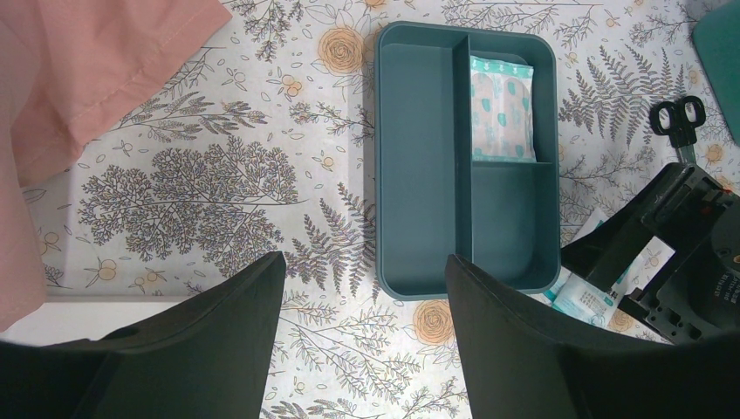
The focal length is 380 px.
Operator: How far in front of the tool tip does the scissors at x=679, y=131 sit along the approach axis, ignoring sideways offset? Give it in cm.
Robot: Around 21.7cm.
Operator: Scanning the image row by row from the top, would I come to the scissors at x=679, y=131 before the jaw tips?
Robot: Yes.
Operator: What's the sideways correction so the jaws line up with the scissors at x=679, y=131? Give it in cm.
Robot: Right: 30.6cm.
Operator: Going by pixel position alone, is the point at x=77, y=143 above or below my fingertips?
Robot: Above.
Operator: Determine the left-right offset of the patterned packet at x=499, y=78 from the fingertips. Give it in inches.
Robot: Right: 4.5in.
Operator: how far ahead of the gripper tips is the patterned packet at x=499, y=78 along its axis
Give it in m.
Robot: Around 0.220m.
